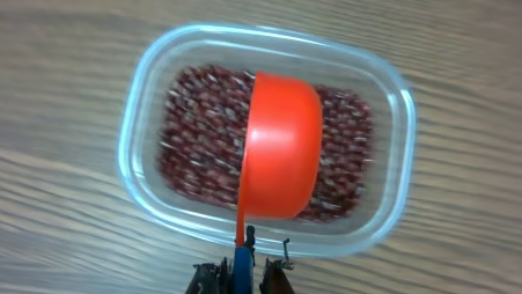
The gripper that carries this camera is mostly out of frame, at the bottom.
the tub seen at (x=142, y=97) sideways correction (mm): left 61
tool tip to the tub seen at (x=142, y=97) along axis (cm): 13
